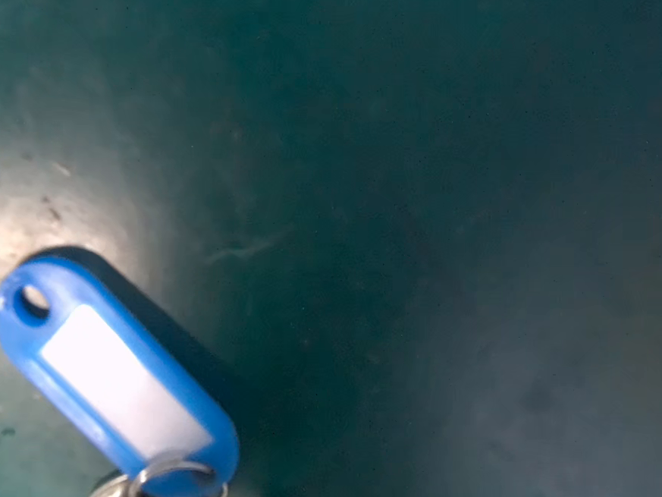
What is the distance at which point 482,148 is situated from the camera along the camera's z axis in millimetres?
76

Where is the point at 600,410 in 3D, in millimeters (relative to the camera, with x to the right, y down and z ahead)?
(39, 23, 93)

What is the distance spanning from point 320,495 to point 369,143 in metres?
0.06

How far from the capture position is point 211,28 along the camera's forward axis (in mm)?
65

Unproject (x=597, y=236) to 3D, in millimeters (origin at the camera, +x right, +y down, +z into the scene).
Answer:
(35, -2, 83)

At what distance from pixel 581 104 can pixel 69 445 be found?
9.3 cm

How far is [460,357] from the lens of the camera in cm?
8.7

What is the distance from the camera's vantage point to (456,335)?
0.281 ft

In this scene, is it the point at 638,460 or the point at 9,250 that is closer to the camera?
the point at 9,250

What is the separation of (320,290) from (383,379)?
0.02 m

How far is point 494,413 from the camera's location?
92 mm

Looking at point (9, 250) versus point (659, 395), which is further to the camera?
point (659, 395)

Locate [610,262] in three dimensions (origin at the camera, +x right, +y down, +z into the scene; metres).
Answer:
(0.037, 0.002, 0.084)

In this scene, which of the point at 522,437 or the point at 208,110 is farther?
the point at 522,437

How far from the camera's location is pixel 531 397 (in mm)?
91

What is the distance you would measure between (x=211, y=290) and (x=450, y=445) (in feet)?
0.15

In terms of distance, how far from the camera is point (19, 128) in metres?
0.07

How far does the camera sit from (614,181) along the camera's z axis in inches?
3.16

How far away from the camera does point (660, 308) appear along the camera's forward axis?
0.289 feet

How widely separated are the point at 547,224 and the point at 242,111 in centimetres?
4.5

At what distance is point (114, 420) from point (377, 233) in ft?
0.17
